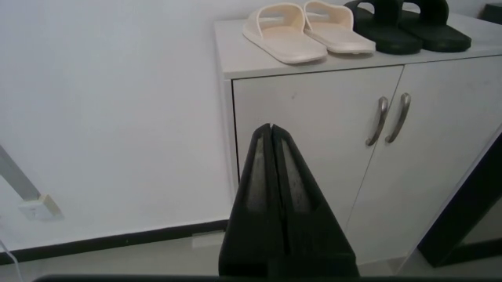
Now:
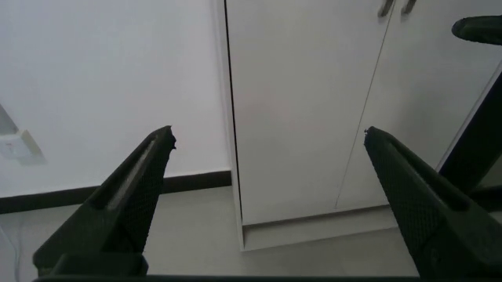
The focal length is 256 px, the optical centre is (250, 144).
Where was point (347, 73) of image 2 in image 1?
[339, 183]
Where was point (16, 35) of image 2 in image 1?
[42, 125]
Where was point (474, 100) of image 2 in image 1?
[447, 188]
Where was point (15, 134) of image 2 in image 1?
[38, 200]
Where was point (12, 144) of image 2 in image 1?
[35, 209]
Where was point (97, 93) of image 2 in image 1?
[113, 164]
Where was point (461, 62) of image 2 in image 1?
[435, 167]
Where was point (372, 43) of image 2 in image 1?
[361, 163]
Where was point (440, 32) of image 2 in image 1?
[417, 151]
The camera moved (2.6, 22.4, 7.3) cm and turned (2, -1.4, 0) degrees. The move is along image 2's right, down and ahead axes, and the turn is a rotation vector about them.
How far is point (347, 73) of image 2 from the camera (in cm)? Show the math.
Match in image 1: (339, 183)
Lens distortion: small
Without the rotation = (339, 183) rotated by (-2, 1.4, 0) degrees = (347, 193)
Shift in y = 193 - 73 = 120 px
Pixels from centre = 193 - 144 = 49 px
Depth = (focal length * move down - pixels from centre * move ahead) / shift = (256 * 22.4 - 49 * 7.3) / 120 = (5734.4 - 357.7) / 120 = 5376.7 / 120 = 44.8 cm
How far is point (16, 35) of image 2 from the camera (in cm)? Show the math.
Match in image 1: (42, 125)
Lens distortion: small
Without the rotation = (42, 125) rotated by (-2, 1.4, 0) degrees = (53, 134)
Shift in y = 134 - 35 = 99 px
Pixels from centre = 134 - 144 = -10 px
Depth = (focal length * move down - pixels from centre * move ahead) / shift = (256 * 22.4 - (-10) * 7.3) / 99 = (5734.4 - (-73)) / 99 = 5807.4 / 99 = 58.7 cm
